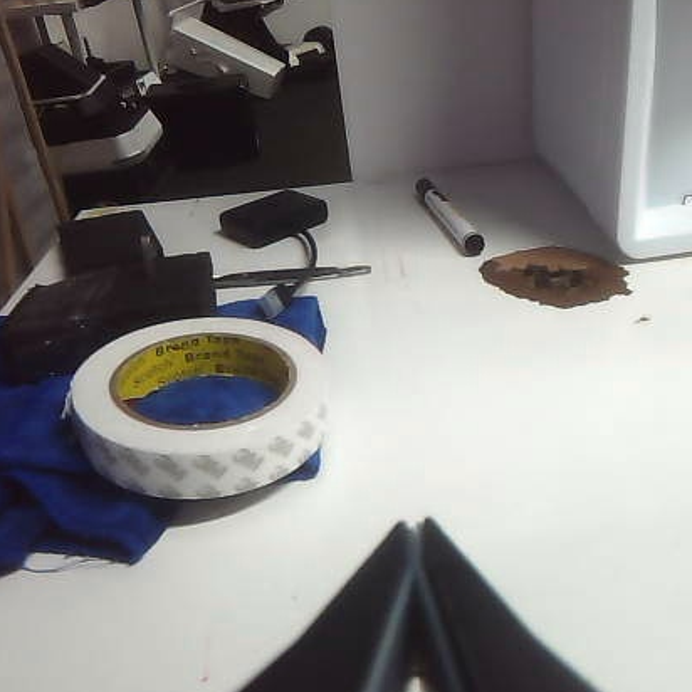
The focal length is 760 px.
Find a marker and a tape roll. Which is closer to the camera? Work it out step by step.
Marker: at (467, 237), depth ≈ 54.4 cm
Tape roll: at (183, 462), depth ≈ 30.5 cm
Comparison: 30.5 < 54.4
Closer: tape roll
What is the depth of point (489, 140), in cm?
71.2
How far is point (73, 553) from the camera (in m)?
0.318
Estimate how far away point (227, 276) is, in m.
0.545
